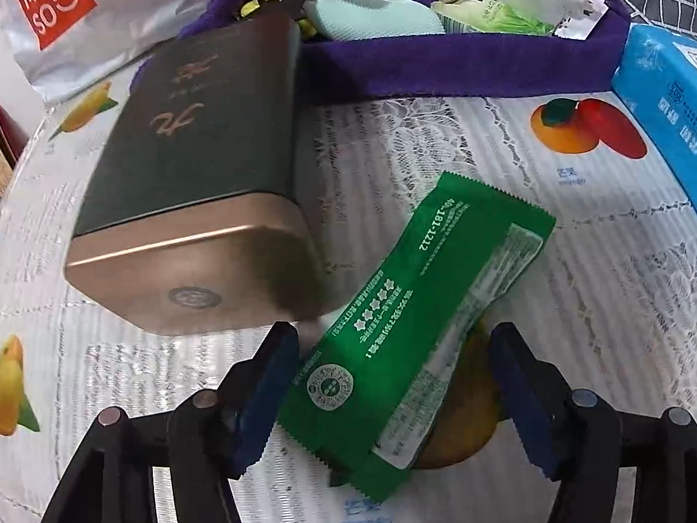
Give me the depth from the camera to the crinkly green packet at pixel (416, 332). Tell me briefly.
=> Roughly 11.2cm.
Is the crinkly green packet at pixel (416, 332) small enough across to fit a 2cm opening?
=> no
